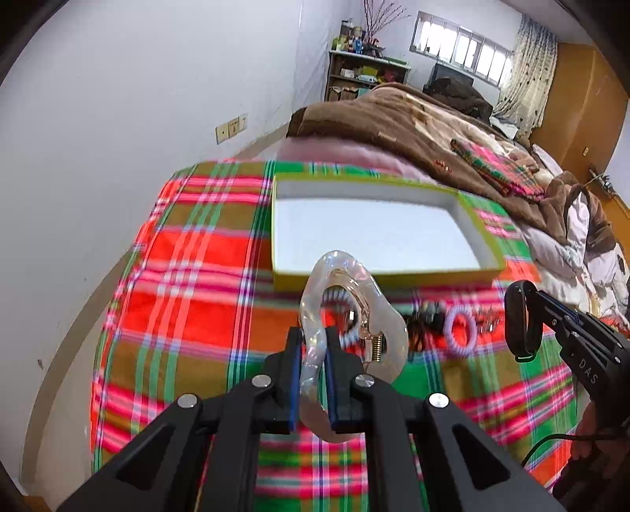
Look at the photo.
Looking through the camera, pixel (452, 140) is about 64cm away.
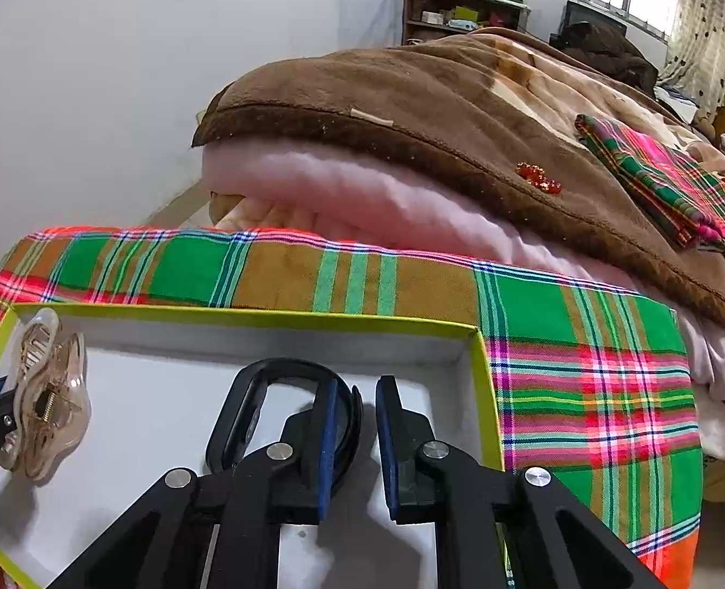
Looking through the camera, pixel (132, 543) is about 4cm away.
